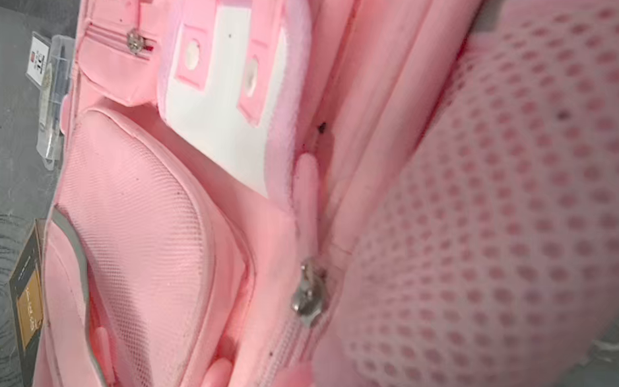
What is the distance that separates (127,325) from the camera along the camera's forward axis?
0.20 m

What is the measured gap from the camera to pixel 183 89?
174 mm

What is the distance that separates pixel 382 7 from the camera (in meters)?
0.12

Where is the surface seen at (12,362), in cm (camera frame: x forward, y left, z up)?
(52.8, 40.5, -22.2)

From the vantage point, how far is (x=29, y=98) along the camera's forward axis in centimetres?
51.9

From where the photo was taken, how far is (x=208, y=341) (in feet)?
0.54

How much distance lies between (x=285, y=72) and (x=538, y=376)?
0.08m

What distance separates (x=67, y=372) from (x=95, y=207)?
9.4cm

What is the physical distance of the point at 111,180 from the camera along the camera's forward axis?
0.22 metres

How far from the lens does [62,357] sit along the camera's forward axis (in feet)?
0.78

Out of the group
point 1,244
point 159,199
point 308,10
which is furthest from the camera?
point 1,244

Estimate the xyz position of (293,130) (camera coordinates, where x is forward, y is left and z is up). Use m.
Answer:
(0.129, 0.006, 0.017)

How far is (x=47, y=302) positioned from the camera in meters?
0.26

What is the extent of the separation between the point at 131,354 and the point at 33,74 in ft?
1.45

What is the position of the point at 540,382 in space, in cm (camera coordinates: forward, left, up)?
(8.7, -3.5, -2.9)

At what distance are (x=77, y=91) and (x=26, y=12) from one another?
389 mm

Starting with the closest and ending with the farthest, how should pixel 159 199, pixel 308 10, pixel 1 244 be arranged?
pixel 308 10 < pixel 159 199 < pixel 1 244

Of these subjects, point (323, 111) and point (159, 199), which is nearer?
point (323, 111)

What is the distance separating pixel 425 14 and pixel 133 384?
0.18m

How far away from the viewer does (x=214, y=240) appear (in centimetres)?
16.2

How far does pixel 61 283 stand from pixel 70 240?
0.03 meters
